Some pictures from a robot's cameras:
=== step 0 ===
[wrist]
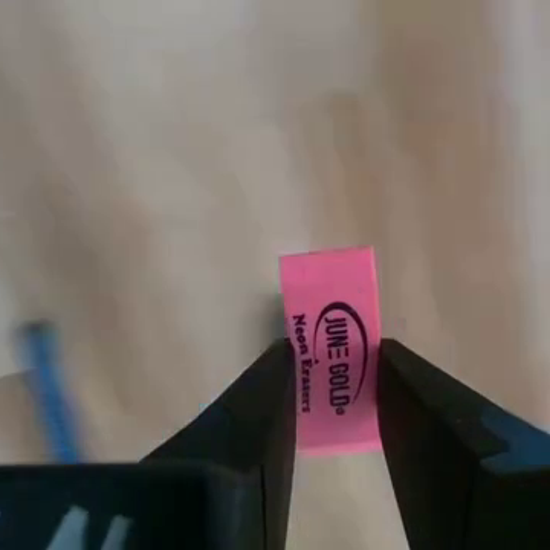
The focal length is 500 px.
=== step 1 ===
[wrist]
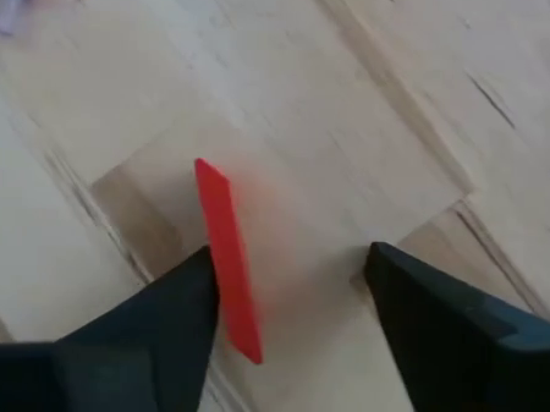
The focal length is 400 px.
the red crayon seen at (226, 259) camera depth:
9.2 cm.
